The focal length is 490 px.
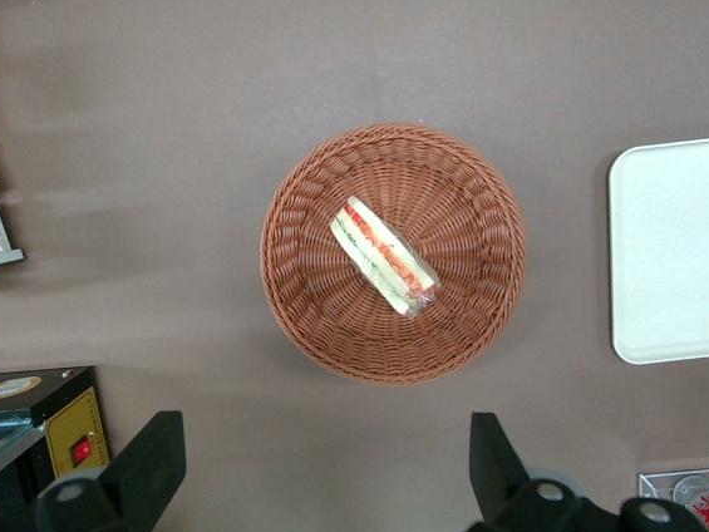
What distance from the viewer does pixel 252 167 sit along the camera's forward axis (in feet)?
1.893

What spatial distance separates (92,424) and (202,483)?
0.162 metres

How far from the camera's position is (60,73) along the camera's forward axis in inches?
22.27

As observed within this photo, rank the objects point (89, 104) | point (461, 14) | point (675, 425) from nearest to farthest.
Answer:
point (461, 14) → point (89, 104) → point (675, 425)

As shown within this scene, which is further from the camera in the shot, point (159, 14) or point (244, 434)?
point (244, 434)

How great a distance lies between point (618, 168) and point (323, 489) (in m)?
0.550

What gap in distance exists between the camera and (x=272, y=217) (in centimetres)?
52.9

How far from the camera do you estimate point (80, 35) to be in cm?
55.7

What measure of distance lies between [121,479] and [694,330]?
67.4cm

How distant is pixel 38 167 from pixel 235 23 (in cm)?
29.2

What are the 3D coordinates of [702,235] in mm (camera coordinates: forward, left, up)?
(566, -415, 37)

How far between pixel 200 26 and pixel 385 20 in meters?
0.209

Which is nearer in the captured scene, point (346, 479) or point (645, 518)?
point (645, 518)

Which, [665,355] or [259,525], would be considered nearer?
[665,355]

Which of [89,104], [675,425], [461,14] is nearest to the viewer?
[461,14]

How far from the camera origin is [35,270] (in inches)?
24.11

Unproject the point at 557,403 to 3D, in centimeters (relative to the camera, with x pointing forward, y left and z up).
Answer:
(61.6, -26.1, -17.6)

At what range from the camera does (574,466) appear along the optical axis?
632 millimetres

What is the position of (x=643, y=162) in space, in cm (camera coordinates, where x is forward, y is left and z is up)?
(55.3, -33.6, 12.0)

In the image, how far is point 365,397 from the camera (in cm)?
62.6

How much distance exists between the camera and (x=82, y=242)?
0.603 meters

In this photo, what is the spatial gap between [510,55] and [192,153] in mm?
382

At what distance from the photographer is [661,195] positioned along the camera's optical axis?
0.560 meters
